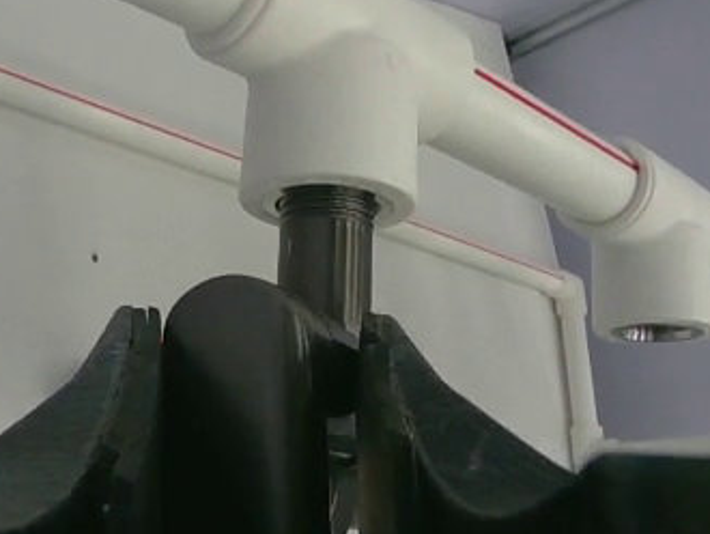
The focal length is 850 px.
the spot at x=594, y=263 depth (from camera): 28 cm.
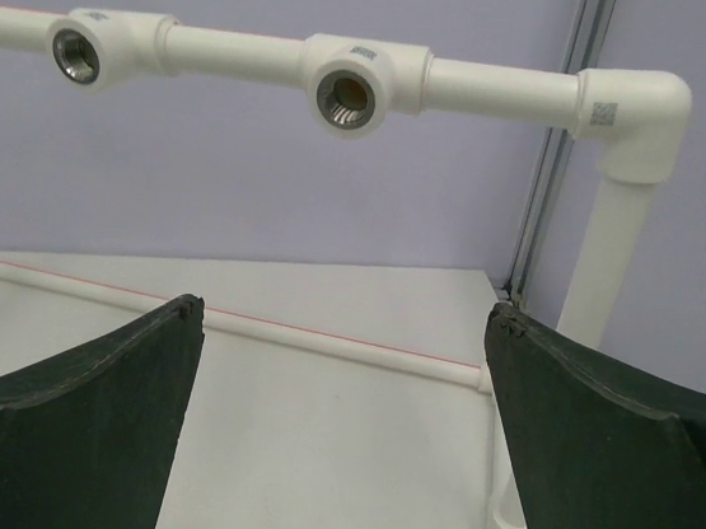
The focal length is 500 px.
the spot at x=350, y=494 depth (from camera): 47 cm.
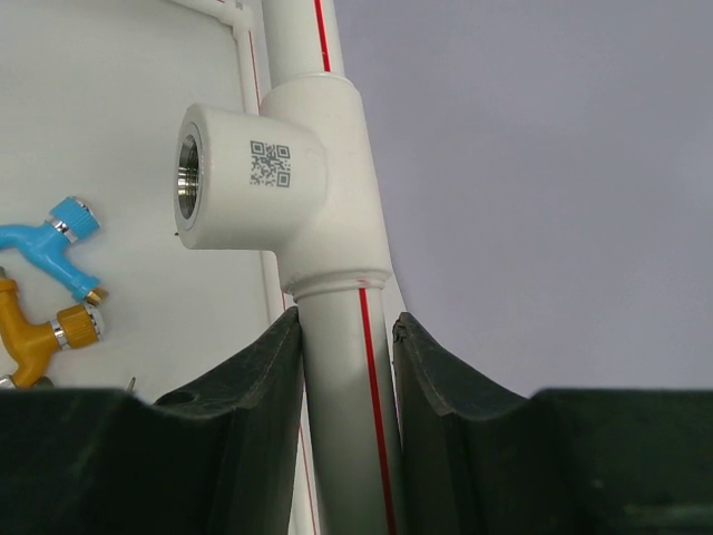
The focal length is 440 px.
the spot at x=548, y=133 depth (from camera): 48 cm.
